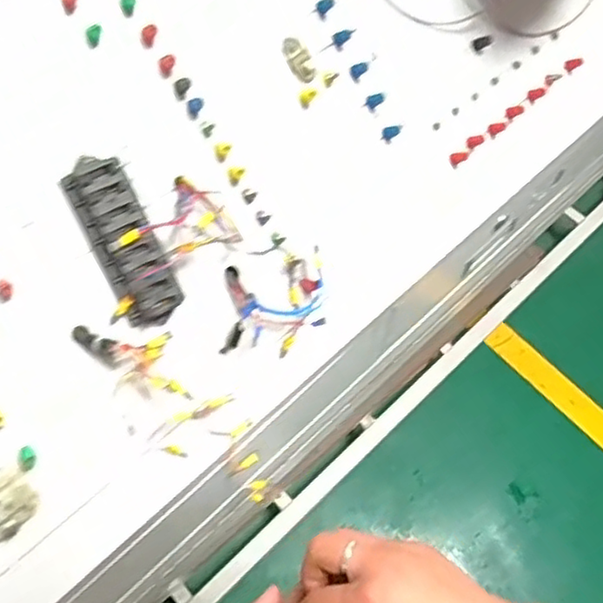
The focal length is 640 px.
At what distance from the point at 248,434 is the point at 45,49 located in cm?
36.8

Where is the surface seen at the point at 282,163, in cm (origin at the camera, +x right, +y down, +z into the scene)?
(-1.7, -12.9, 59.6)

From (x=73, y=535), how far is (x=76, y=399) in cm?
33.1

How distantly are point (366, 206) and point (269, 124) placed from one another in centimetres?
13.1

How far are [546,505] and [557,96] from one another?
3.890 ft

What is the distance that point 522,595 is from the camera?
59.40 inches

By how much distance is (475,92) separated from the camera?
2.316 feet

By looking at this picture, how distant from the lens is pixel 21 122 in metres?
0.51

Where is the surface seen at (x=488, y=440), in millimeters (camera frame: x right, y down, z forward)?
(492, 364, 1674)

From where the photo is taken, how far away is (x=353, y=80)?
621 millimetres

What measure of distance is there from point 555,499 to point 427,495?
1.093 ft

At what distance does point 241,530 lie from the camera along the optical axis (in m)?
1.40

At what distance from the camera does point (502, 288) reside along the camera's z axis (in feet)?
5.51

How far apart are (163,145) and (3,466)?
0.29 m

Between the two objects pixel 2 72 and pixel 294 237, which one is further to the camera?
pixel 294 237

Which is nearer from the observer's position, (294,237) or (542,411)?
(294,237)

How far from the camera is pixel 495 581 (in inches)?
59.92

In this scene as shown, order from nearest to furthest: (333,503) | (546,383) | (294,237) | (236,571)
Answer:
(294,237) → (236,571) → (333,503) → (546,383)

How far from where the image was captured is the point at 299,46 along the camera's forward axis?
59.7 cm

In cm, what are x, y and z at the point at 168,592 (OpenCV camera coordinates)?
(-27.3, 59.5, 130.5)

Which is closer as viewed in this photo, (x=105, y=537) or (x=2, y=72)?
(x=2, y=72)

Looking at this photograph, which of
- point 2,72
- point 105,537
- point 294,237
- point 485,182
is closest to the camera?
point 2,72

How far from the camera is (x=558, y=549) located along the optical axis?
1.57m
